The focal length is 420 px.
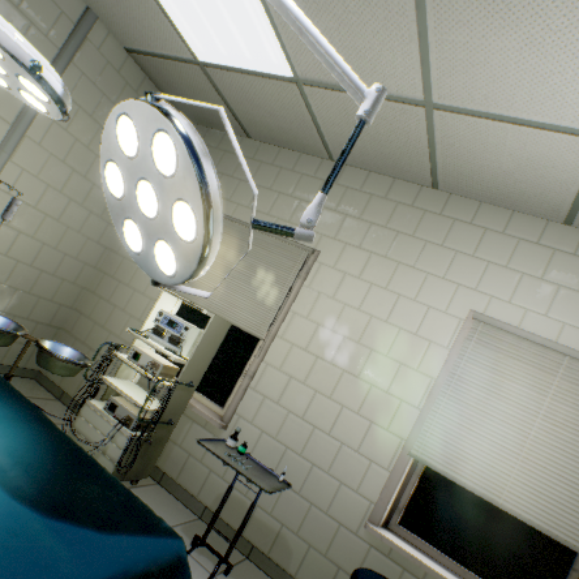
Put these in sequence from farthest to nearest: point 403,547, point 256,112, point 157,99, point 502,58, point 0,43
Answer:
point 256,112, point 403,547, point 502,58, point 0,43, point 157,99

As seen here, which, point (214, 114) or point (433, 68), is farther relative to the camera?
point (214, 114)

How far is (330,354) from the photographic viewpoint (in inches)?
134

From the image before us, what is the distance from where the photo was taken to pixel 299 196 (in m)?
4.02

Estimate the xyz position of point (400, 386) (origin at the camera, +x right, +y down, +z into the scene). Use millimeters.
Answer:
(848, 743, 3109)

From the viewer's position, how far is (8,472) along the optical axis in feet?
3.66

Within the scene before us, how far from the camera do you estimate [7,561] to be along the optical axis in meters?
0.82

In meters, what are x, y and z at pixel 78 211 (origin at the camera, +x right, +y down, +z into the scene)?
(-2.09, -0.76, 4.24)

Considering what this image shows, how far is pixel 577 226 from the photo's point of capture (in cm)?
299

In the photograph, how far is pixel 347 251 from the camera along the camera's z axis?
12.0 ft

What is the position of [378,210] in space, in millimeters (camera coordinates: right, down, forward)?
(783, -676, 3663)

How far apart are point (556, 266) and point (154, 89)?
410 cm

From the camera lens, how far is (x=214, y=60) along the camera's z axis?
343 centimetres

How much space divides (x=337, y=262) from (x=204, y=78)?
1997 mm

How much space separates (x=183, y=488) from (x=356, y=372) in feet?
5.80

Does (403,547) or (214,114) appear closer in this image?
(403,547)

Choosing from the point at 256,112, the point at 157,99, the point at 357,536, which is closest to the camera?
the point at 157,99

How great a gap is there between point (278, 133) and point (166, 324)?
2.06 meters

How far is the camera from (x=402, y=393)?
10.1ft

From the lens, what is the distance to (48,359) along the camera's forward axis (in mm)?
2766

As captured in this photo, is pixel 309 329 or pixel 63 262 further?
pixel 63 262

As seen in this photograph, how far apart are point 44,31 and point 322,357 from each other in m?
3.44

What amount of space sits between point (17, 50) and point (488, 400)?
3134mm
